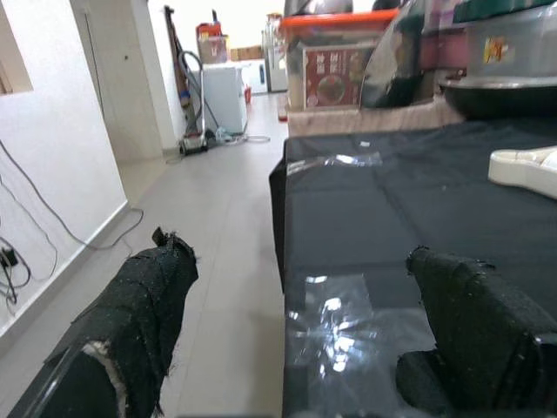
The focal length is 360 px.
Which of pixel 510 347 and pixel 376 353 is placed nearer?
pixel 510 347

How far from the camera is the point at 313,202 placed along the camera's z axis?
455 mm

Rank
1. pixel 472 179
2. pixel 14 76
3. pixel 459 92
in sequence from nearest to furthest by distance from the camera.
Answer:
pixel 472 179 → pixel 459 92 → pixel 14 76

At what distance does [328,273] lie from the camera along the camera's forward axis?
1.044ft

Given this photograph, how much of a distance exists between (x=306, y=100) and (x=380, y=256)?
2.615 feet

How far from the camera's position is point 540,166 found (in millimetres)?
432

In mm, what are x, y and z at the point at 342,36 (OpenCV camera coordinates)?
(166, -482, 972)

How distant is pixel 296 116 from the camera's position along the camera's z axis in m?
1.027

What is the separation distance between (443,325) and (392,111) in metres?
1.019

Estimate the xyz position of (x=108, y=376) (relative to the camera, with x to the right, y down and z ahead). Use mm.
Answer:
(-30, 29, 61)

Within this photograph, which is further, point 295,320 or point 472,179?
point 472,179

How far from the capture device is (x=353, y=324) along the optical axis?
0.259 m

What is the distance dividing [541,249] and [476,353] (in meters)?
0.324

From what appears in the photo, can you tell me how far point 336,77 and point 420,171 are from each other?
0.577m

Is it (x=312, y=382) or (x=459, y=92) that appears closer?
(x=312, y=382)

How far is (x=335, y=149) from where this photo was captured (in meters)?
0.664

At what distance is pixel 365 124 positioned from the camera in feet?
3.376

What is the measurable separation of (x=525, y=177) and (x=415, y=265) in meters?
0.436

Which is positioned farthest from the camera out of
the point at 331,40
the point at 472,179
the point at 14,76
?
the point at 14,76

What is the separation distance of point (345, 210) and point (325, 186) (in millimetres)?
79

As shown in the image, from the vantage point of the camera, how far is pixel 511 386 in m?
0.064

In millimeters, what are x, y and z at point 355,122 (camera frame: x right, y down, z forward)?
(213, -257, 1028)

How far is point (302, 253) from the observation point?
0.351 metres
